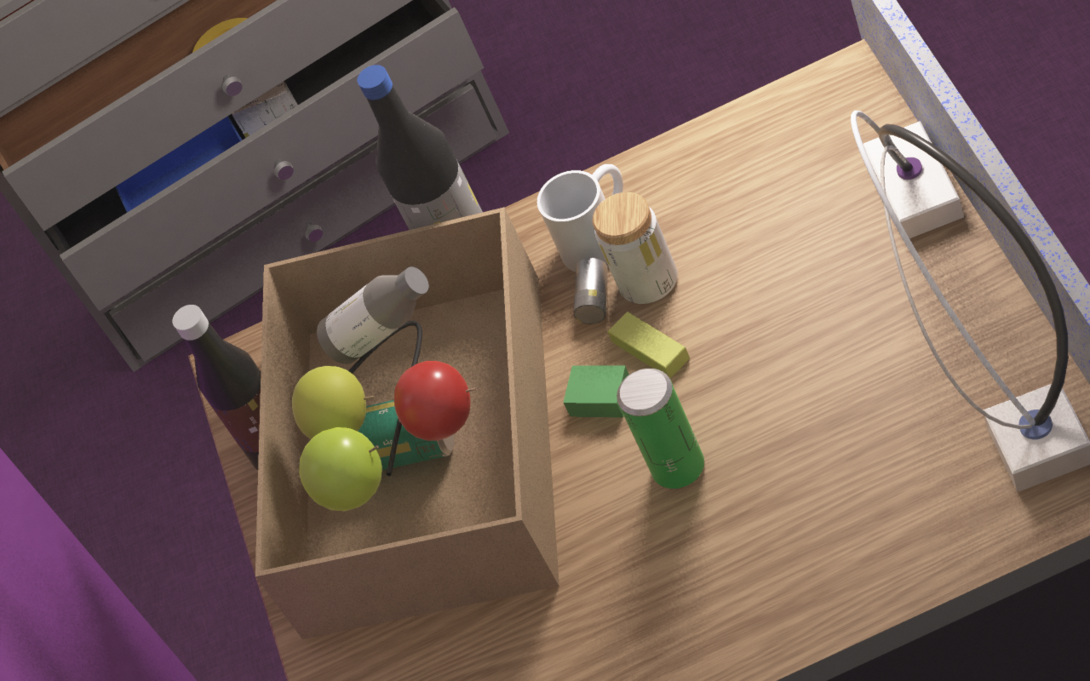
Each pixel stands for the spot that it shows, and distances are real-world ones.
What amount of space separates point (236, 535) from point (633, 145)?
2.807 feet

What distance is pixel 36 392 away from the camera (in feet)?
12.182

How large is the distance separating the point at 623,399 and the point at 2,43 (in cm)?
135.4

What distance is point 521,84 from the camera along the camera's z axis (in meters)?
3.803

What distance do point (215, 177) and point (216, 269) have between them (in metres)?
0.332

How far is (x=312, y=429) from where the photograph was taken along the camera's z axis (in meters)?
2.274

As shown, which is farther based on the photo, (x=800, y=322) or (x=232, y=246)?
(x=232, y=246)

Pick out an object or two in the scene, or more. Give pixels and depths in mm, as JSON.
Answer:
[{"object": "bottle", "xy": [370, 315], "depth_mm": 2329}, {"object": "mug", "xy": [575, 212], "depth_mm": 2478}]

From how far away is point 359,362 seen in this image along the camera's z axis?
2.386 m

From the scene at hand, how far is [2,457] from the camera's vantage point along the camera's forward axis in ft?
8.444

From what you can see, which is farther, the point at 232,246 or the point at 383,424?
the point at 232,246

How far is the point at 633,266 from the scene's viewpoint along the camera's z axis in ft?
7.741

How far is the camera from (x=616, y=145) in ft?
12.020

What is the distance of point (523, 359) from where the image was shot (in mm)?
2310

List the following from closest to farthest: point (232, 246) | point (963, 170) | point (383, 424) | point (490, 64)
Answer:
point (963, 170)
point (383, 424)
point (232, 246)
point (490, 64)

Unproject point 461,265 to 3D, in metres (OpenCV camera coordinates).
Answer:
(-0.087, -0.078, 2.445)

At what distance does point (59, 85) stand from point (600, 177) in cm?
120.8

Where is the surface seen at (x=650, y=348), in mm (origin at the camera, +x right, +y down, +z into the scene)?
(105, 8, 2352)
